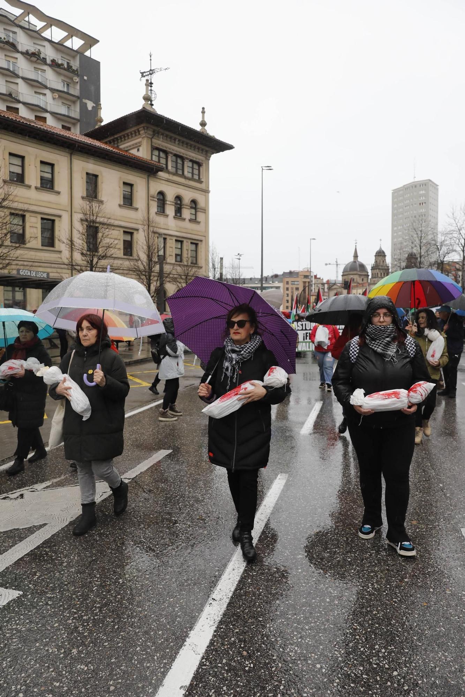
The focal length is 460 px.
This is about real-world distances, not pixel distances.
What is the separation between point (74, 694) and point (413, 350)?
120 inches

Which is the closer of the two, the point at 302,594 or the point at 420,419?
the point at 302,594

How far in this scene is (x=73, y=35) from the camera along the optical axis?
174 ft

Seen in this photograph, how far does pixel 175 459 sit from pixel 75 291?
9.09 feet

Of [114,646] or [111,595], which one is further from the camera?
[111,595]

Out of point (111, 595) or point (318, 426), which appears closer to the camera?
point (111, 595)

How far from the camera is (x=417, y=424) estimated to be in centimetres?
660

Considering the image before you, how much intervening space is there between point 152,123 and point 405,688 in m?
39.3

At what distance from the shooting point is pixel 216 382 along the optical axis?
12.2 feet

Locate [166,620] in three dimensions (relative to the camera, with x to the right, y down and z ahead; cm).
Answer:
(-40, 166, 283)

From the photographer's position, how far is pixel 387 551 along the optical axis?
3670mm

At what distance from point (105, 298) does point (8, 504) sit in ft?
7.57

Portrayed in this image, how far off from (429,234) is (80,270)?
2287 inches

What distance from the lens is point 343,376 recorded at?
3705 mm

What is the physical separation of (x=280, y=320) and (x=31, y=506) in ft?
10.2

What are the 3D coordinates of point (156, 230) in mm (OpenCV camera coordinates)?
(-5964, -9287, 36406)

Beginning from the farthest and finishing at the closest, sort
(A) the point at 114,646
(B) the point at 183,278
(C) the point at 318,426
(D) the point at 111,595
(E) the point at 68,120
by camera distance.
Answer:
(E) the point at 68,120 → (B) the point at 183,278 → (C) the point at 318,426 → (D) the point at 111,595 → (A) the point at 114,646

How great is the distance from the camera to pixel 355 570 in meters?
3.39

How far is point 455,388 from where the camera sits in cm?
1105

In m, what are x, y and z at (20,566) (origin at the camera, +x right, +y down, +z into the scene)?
(-1.58, 1.63, 3.46)

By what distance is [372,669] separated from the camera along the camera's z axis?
2.44 metres

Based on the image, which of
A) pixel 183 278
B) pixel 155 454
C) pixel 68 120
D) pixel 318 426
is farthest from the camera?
pixel 68 120

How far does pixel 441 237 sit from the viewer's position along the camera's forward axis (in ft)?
140
